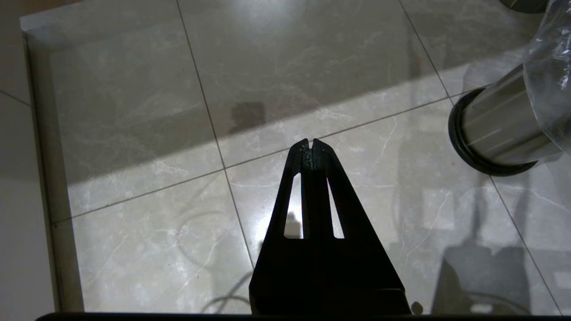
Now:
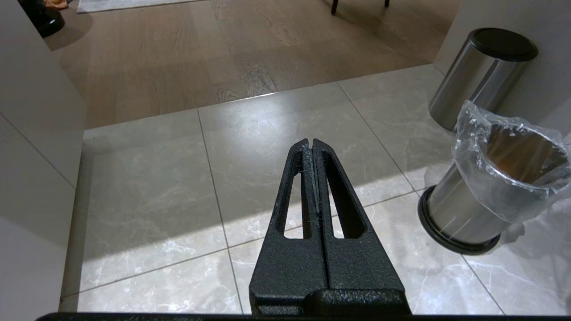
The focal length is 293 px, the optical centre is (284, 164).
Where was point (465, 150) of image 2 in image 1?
[545, 58]
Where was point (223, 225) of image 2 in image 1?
[217, 142]
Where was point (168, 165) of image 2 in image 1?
[143, 65]
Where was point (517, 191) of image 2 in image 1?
out of view
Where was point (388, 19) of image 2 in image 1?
out of view
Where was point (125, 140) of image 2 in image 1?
[84, 29]
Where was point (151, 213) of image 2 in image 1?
[132, 128]
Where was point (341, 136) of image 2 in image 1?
[363, 19]
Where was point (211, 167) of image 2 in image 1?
[197, 67]
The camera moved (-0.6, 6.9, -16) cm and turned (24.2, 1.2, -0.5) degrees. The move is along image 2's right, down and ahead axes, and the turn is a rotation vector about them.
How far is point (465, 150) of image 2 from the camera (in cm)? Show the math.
Same point in image 1: (545, 58)
Lens distortion: small
Corrected for the turn = (545, 58) rotated by (-24.2, -1.2, 0.5) degrees = (521, 189)
Shift in x = 521 - 465 = 56 px
Pixels from centre = 521 - 284 = 237 px
Depth = (focal length × move right - pixels from centre × move ahead) / shift = (293 × (-0.6) - 237 × (-16)) / 56 = (-175.8 - (-3792)) / 56 = 3616.2 / 56 = 64.6 cm
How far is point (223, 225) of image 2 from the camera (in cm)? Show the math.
Same point in image 1: (217, 142)
Lens distortion: small
Corrected for the turn = (217, 142) rotated by (-24.2, -1.2, 0.5) degrees = (206, 270)
Shift in y = 270 - 225 = 45 px
Pixels from centre = 270 - 164 = 106 px
Depth = (focal length × move down - pixels from centre × move ahead) / shift = (293 × 6.9 - 106 × (-16)) / 45 = (2021.7 - (-1696)) / 45 = 3717.7 / 45 = 82.6 cm
